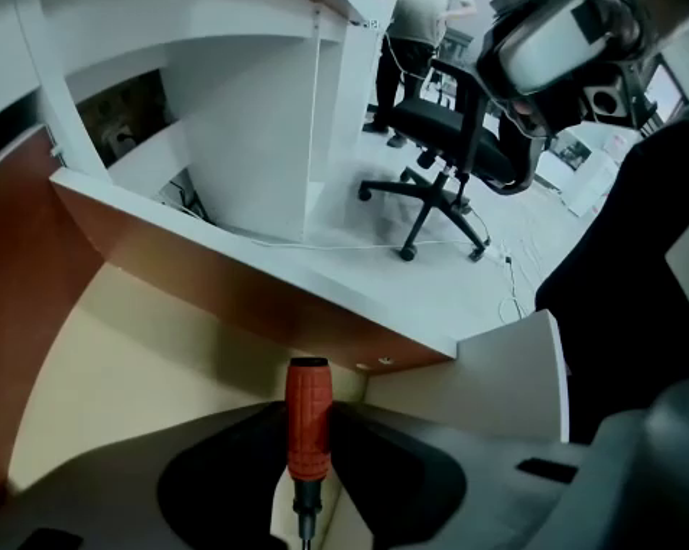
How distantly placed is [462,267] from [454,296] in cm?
17.9

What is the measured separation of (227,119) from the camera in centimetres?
51.4

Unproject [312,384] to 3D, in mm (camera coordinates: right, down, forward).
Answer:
(-14, 52, 95)

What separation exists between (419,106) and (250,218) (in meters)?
0.732

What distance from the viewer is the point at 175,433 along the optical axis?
49 mm

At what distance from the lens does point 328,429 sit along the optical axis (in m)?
0.092

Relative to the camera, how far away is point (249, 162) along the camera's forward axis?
623mm

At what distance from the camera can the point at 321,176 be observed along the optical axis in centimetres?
101.4

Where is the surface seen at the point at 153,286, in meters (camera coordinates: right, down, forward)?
(-0.173, 0.007, 0.157)

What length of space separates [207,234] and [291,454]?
0.122 meters

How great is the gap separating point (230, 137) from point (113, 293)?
2.029ft

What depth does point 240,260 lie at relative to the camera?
10.2 centimetres

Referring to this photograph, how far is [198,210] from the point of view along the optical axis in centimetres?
76.7

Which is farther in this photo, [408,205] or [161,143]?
[408,205]

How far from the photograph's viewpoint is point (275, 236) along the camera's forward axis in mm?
867

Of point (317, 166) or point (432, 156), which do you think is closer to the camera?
point (432, 156)

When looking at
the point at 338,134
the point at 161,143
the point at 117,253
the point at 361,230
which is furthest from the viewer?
the point at 338,134

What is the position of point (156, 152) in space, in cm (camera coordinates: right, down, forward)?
(-53.1, -38.4, 47.1)

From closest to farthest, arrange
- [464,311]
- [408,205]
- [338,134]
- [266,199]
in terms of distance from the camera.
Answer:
[266,199], [464,311], [408,205], [338,134]

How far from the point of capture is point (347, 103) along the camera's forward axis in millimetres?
1211

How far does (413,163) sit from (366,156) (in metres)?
0.327

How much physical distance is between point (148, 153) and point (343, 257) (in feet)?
2.432
